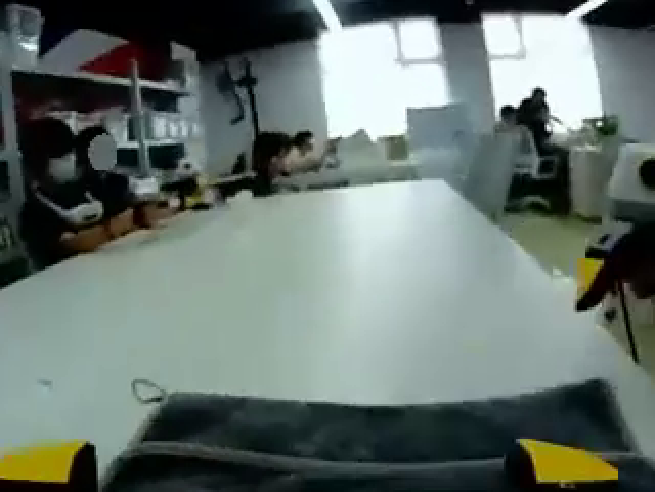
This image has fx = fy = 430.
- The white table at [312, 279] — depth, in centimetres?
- Somewhere near 67.3 centimetres.
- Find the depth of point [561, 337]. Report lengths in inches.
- It's roughly 15.1 inches from the lens.
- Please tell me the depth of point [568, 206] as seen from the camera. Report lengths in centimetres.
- Around 469.3 centimetres.
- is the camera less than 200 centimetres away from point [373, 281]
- yes
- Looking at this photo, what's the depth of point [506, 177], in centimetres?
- Point [506, 177] sits about 101.5 centimetres away.
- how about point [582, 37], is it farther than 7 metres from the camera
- no
